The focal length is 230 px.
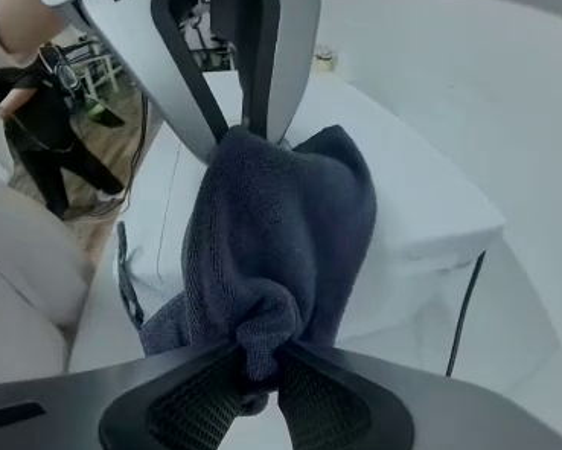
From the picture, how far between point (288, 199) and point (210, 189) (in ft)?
0.118

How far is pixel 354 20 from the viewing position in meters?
1.096

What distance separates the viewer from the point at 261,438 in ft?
0.767

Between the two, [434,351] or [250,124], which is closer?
[250,124]

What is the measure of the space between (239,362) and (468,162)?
0.844 metres

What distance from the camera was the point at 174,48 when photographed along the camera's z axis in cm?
7.7

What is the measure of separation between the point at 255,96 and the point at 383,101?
118.6cm

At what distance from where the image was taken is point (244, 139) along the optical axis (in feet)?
0.315

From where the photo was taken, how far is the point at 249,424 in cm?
24.4

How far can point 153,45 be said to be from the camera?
7.4cm

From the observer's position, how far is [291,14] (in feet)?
0.266

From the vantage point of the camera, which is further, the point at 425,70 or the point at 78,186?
the point at 78,186

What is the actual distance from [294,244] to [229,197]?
0.038 m

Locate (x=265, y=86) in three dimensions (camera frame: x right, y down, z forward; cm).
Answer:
(-0.6, -6.1, 9.2)

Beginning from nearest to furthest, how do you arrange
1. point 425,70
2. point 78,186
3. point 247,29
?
point 247,29, point 425,70, point 78,186

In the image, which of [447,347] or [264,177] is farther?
[447,347]

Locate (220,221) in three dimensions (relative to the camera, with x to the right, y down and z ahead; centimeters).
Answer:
(-2.7, -0.1, 10.1)

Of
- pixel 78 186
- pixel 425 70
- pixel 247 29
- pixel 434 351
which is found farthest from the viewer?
pixel 78 186

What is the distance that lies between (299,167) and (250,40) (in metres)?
0.066

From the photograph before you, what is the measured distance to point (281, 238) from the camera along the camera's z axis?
0.106 meters

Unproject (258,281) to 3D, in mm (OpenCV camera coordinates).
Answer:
(-10, 26, 105)

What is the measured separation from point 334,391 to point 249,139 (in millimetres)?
104

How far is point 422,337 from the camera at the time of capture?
34.4 centimetres
